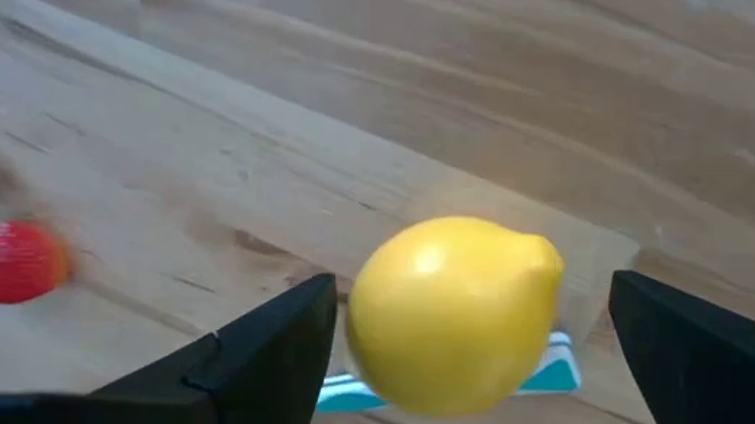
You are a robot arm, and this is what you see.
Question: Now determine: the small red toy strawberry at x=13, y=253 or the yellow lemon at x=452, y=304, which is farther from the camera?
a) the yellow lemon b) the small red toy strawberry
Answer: b

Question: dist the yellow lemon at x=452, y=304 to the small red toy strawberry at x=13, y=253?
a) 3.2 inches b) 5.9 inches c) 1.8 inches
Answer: b

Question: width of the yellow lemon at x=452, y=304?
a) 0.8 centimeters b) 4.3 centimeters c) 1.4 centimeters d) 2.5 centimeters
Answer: b

